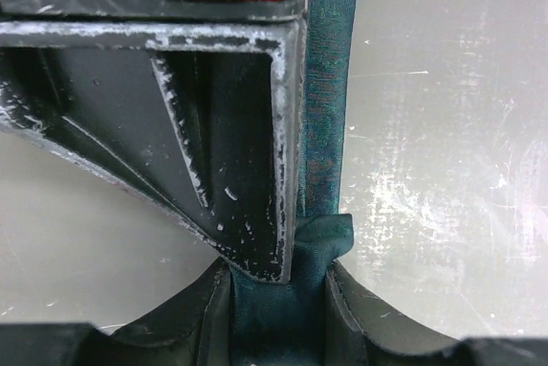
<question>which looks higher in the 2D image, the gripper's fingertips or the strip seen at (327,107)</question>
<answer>The strip seen at (327,107)</answer>
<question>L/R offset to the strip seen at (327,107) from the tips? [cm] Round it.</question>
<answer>Right: 2 cm</answer>
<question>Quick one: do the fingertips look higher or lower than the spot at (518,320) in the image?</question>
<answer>Higher</answer>
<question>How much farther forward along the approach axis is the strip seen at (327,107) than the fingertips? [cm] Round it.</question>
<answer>Approx. 4 cm</answer>
